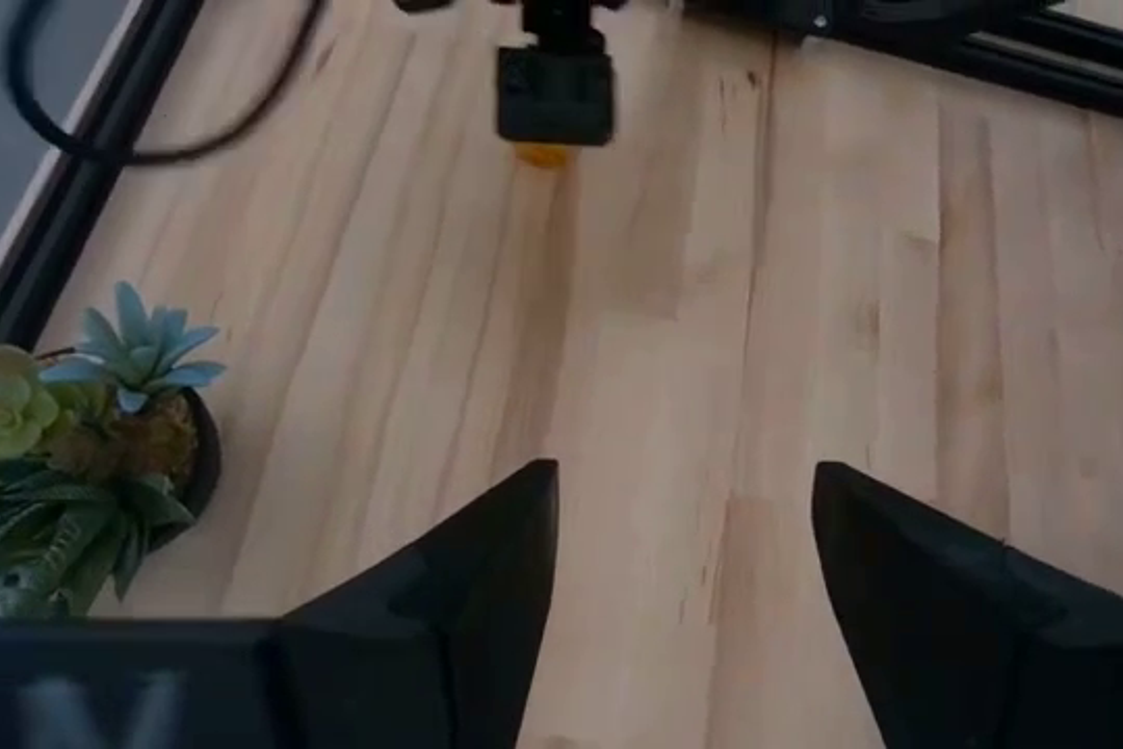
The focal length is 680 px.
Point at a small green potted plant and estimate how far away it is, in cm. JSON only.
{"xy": [94, 446], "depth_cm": 25.6}
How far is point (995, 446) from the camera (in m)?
0.441
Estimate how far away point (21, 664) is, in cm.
3.4
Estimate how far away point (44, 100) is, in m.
0.387
